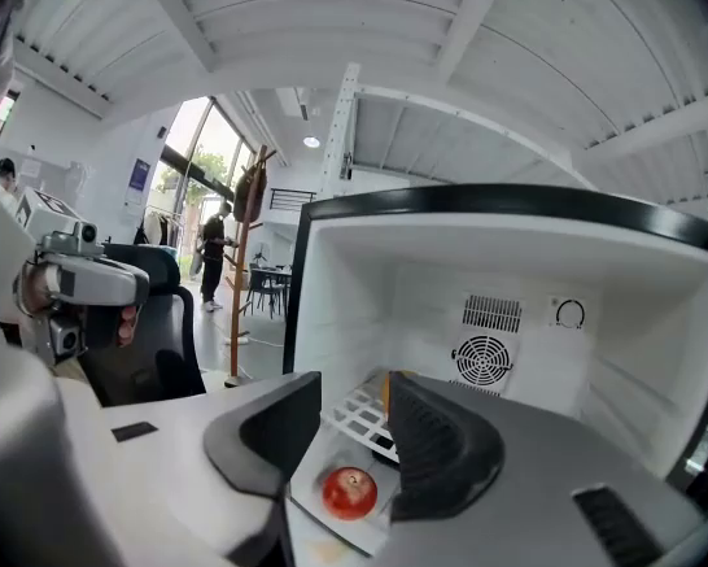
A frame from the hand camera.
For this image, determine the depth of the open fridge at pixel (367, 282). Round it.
The depth is 0.3 m.
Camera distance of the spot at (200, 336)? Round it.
Approximately 2.3 m.
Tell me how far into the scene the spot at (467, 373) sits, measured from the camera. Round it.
Approximately 0.3 m.
